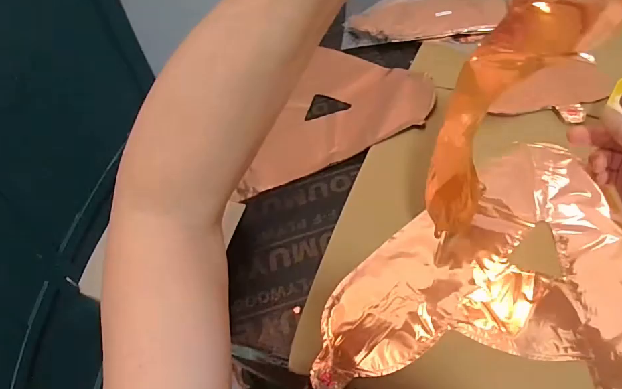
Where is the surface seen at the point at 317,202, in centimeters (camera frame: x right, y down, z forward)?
(0.8, 1.0, 52.6)

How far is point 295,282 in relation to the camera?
1.523 ft

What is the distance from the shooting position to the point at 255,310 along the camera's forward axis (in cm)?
45.7

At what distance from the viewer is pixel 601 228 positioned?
0.388 metres

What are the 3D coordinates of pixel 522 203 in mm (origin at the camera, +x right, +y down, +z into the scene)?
(245, 7, 437)

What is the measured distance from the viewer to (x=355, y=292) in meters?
0.425

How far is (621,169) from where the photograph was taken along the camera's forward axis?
0.290 metres

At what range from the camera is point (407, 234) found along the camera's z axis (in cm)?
45.1

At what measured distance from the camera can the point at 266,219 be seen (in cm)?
52.8

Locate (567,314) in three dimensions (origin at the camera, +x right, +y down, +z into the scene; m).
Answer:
(0.256, 0.120, 0.344)

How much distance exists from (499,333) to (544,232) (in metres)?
0.138

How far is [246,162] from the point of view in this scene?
0.795 ft

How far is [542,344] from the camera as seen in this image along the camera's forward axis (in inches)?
13.08
